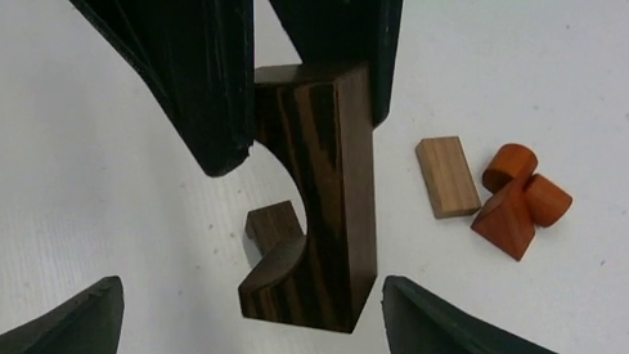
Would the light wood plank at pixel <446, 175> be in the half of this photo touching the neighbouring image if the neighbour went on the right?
Yes.

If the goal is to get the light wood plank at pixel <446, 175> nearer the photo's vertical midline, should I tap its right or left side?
Right.

